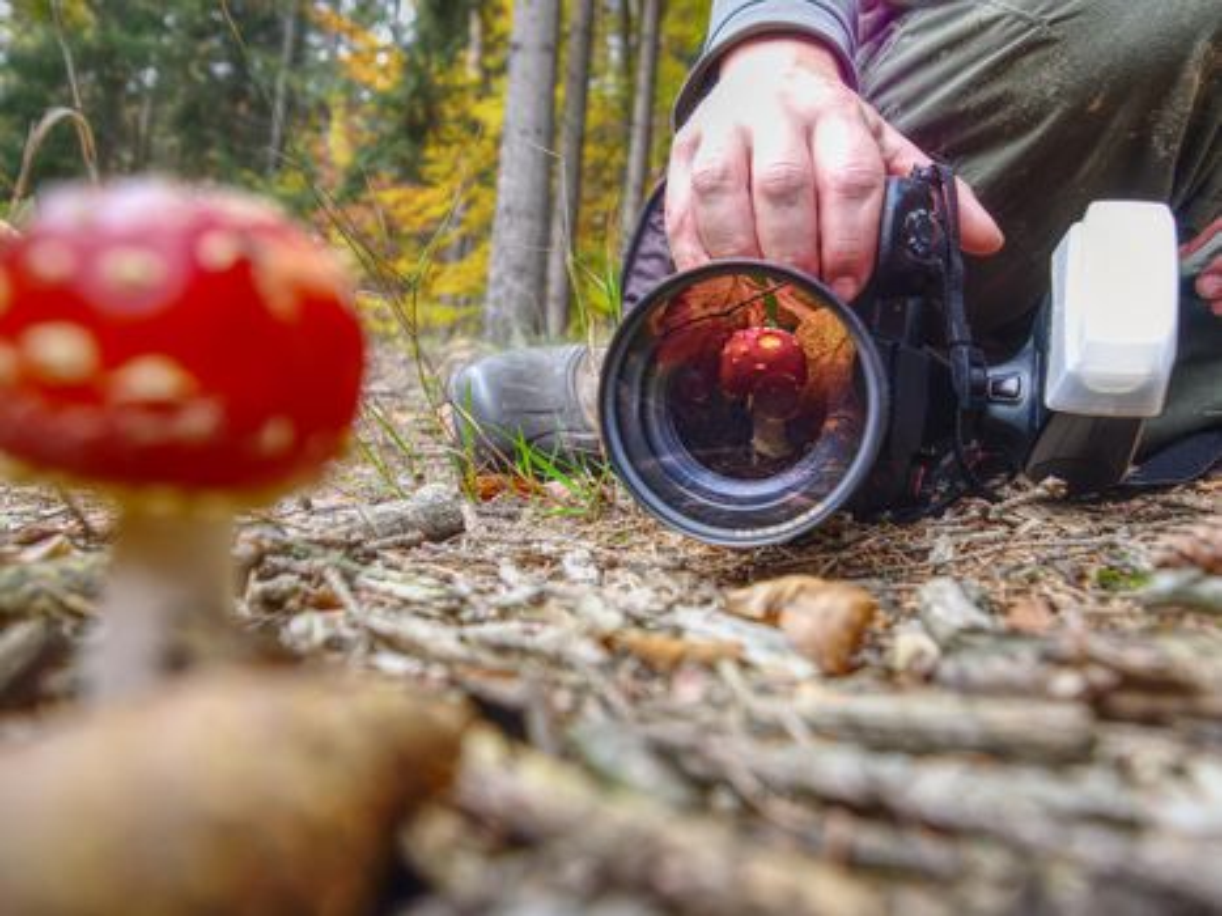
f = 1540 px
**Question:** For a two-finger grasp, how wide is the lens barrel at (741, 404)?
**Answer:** 3.6 inches

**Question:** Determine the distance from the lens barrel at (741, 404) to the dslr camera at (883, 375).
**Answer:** 2.2 inches

